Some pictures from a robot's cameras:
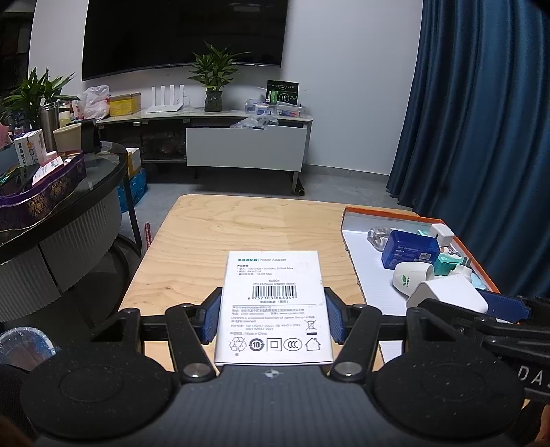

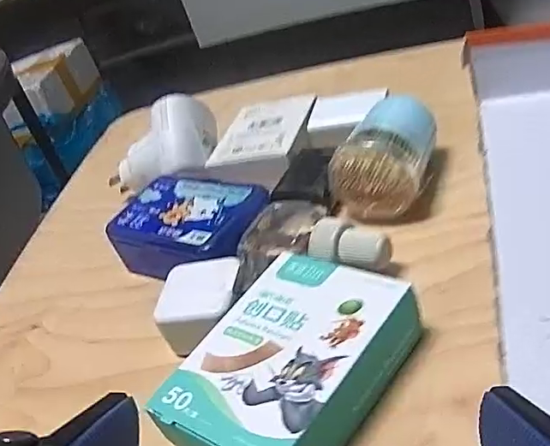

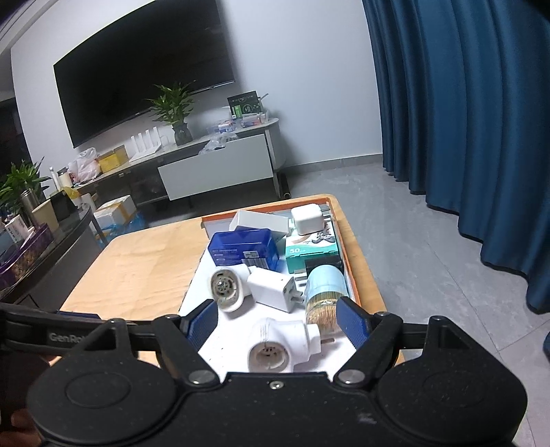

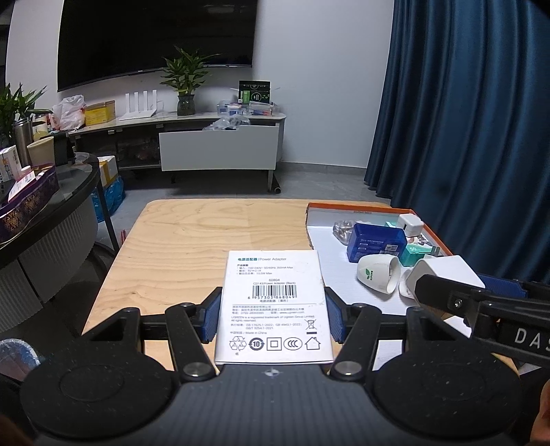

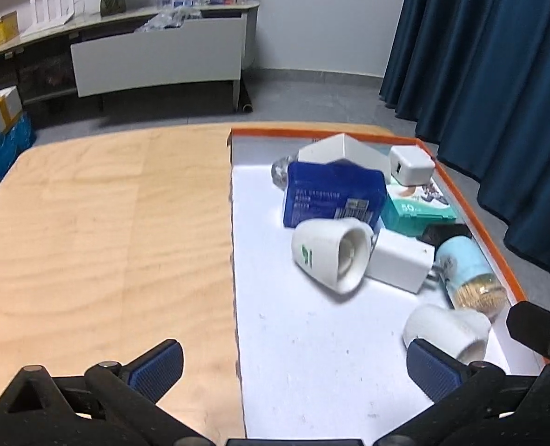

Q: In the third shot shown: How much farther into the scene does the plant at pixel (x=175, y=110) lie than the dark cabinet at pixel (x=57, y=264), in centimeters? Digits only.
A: 71.7
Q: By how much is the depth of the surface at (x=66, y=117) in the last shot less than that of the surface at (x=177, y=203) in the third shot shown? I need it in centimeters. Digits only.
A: 45.1
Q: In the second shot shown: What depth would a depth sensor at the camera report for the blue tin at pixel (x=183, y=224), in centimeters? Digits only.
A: 33.5
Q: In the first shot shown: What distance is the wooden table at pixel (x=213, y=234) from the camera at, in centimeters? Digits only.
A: 42.9
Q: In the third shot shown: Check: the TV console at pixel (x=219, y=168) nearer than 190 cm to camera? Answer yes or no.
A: Yes
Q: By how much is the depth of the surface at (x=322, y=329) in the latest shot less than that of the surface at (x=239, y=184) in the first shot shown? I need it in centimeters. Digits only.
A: 125.8
